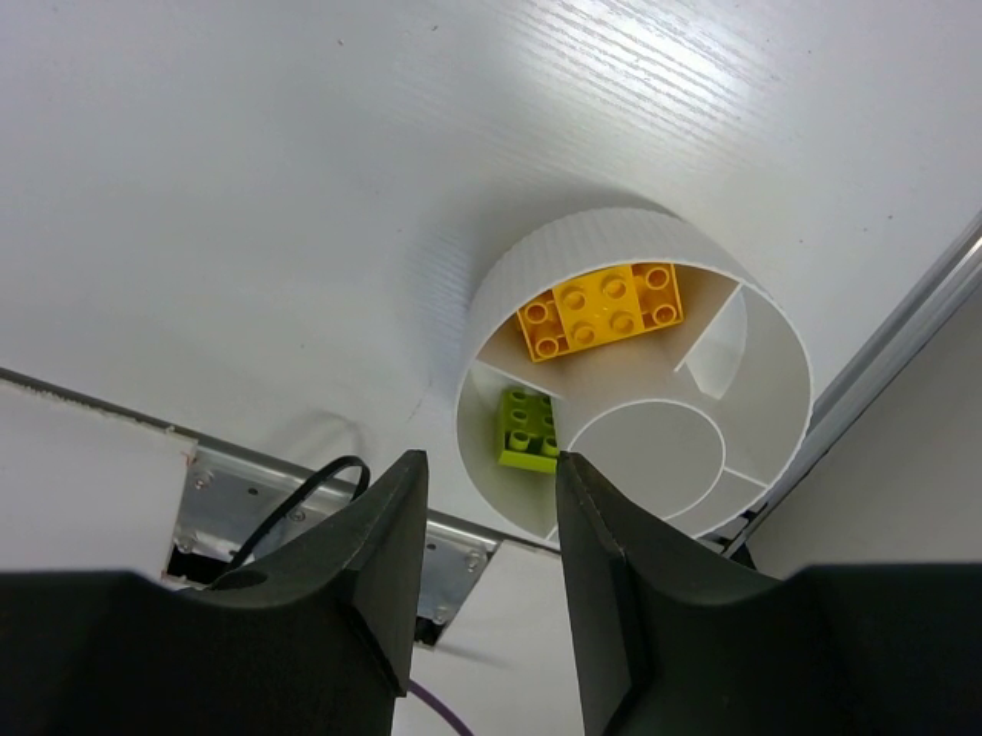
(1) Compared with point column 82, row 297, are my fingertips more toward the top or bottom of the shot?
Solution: Bottom.
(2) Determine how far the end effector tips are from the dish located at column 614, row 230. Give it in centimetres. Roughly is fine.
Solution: 13
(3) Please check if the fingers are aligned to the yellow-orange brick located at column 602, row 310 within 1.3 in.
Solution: No.
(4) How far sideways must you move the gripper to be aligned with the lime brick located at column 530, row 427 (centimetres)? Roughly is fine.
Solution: 2 right
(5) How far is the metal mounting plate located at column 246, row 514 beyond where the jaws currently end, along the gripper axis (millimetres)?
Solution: 102
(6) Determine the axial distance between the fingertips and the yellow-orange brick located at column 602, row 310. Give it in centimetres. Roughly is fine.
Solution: 10
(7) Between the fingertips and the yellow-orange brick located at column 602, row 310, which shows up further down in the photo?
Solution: The fingertips.
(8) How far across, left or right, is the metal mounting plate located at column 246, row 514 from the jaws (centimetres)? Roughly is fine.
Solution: 16 left
